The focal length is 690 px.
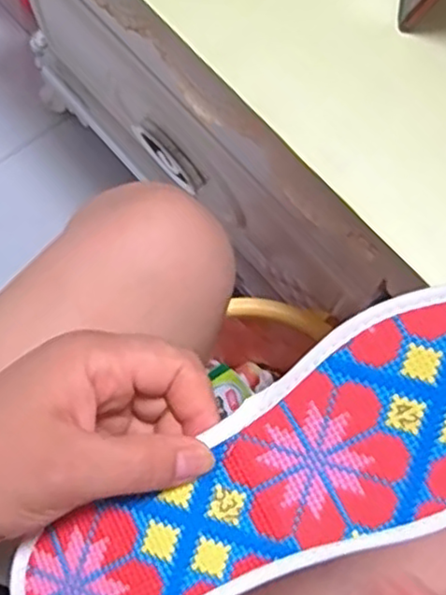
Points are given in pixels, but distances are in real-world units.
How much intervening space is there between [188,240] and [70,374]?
7.32 inches

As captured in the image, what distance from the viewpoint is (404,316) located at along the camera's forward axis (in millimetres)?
258

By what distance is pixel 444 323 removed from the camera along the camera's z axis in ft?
0.83

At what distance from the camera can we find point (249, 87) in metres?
0.50

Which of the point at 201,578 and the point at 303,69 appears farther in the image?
the point at 303,69

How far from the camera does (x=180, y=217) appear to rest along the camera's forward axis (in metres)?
0.44

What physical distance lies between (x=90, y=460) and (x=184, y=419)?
0.147 feet

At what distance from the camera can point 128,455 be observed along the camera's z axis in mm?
258

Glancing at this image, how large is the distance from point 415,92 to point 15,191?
0.70m

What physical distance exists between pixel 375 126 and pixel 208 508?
31.1cm

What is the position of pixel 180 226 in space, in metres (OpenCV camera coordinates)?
(-0.027, -0.046, 0.437)

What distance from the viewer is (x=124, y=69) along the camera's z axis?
2.442 feet

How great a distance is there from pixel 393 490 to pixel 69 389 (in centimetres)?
13.0

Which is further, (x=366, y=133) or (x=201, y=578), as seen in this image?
(x=366, y=133)

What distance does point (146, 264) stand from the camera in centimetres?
42.9

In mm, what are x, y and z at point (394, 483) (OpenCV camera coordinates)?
(66, 72, 267)

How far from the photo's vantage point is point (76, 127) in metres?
1.02

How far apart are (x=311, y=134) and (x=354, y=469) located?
0.28 m

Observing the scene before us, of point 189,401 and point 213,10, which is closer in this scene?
point 189,401

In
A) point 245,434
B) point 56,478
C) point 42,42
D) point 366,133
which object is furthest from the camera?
point 42,42

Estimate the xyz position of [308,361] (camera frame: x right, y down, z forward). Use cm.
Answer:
(3.3, 2.5, 26.8)

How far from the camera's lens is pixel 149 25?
0.54 meters

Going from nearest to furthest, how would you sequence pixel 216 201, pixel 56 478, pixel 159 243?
1. pixel 56 478
2. pixel 159 243
3. pixel 216 201
